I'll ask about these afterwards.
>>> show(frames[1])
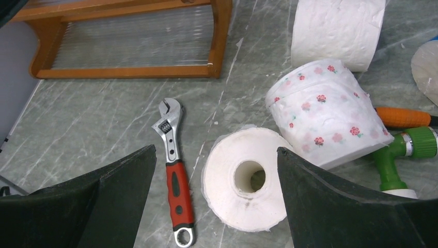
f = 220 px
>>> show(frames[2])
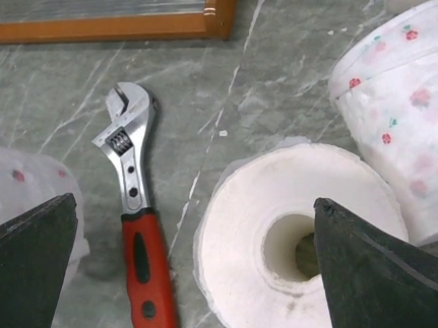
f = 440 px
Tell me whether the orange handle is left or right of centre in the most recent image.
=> left
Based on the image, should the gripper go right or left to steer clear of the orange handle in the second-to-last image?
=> left
